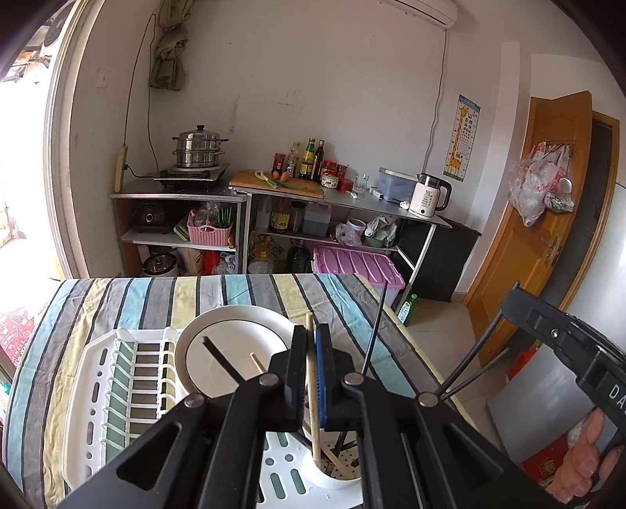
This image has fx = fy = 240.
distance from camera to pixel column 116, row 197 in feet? Seen from the camera, pixel column 116, row 197 lies at a depth of 2.8 ft.
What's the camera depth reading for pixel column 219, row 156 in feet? Seen from the camera, pixel column 219, row 156 lies at a depth of 4.2 ft.
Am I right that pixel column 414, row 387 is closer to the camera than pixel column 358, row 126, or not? yes
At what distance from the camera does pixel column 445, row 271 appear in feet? From the look of it, pixel column 445, row 271 is 5.6 ft from the camera.
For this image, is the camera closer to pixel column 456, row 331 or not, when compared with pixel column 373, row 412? no
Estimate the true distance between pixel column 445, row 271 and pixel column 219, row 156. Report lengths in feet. In the real scene, pixel column 445, row 271 and pixel column 219, row 156 are separated by 6.0 ft, point to point.
